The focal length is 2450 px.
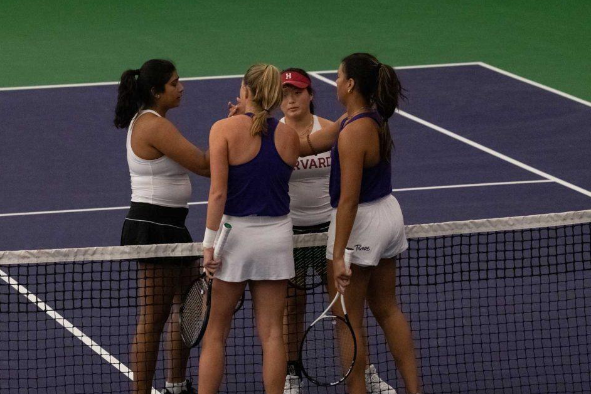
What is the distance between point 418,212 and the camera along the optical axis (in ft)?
70.9

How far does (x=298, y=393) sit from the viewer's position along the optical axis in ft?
46.7

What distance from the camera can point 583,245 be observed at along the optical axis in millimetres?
19911

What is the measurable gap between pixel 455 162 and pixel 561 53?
9.79 meters

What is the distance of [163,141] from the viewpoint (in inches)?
510

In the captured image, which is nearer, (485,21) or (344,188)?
(344,188)

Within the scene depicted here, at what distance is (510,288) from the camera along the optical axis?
1792 cm

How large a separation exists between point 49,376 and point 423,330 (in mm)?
2731

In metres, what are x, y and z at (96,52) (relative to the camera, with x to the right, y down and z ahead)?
(-2.79, -2.03, 34.38)

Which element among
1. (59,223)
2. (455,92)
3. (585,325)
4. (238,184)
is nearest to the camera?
(238,184)

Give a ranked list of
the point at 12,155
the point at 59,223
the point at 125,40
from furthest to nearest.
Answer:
the point at 125,40 > the point at 12,155 > the point at 59,223

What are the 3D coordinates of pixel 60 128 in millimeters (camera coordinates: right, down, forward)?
(-2597, -759, 27010)

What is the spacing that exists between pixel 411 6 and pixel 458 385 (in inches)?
1018

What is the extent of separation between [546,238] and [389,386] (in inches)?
122

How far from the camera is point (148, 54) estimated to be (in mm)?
33857

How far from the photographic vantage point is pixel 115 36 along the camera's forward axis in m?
36.4

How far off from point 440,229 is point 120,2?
2715 cm

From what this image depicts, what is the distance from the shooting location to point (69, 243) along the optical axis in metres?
20.0

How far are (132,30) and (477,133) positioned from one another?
1145 cm

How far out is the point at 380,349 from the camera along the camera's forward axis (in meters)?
15.8

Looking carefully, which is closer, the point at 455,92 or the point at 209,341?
the point at 209,341

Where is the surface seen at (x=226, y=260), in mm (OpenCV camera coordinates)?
(-355, 329, 12646)

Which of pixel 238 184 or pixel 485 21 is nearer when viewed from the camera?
pixel 238 184
